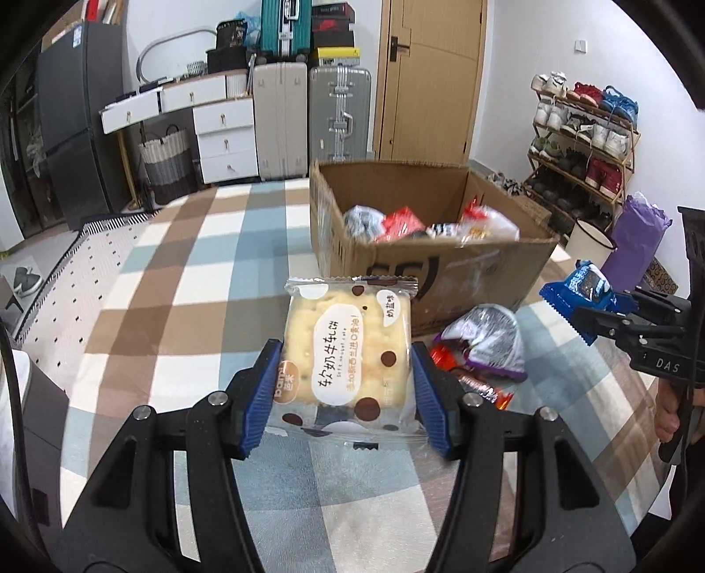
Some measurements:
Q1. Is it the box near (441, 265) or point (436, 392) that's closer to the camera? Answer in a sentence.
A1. Depth-wise, of the box near (441, 265) and point (436, 392), the nearer is point (436, 392).

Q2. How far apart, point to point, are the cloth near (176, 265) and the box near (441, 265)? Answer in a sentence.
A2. The box near (441, 265) lies at a distance from the cloth near (176, 265) of about 36.3 cm.

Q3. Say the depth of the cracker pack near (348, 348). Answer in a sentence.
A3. Measured from the camera, the cracker pack near (348, 348) is 11.1 cm away.

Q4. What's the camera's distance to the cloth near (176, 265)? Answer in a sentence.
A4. The cloth near (176, 265) sits 35.4 cm from the camera.

